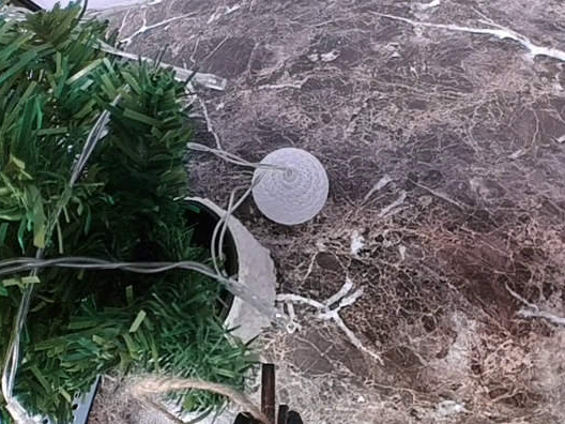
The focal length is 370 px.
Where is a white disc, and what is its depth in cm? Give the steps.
Position in the image: (289, 196)
Edge pixels: (290, 148), (290, 224)
Size in the image = 224 - 148 = 76 px
True size: about 5.0 cm
Depth = focal length * true size / size in the image = 370 * 5.0 / 76 = 24.3 cm
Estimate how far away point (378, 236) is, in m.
0.230
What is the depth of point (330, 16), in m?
0.292
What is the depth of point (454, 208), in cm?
21.0
